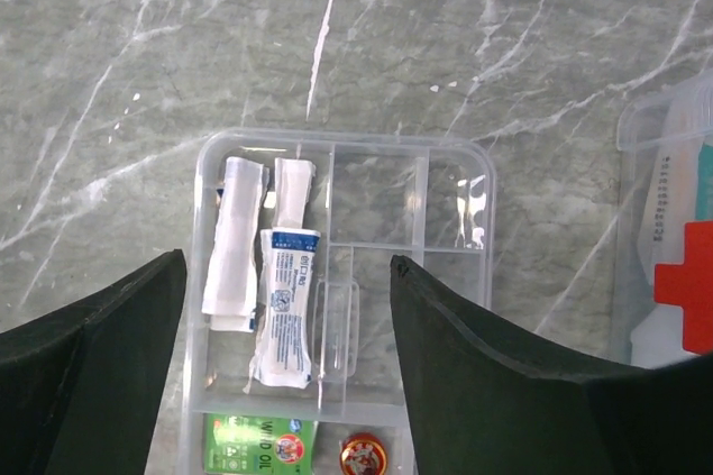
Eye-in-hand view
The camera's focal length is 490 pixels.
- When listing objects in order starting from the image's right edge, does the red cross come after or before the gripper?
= before
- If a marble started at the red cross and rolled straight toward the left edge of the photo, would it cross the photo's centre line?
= yes
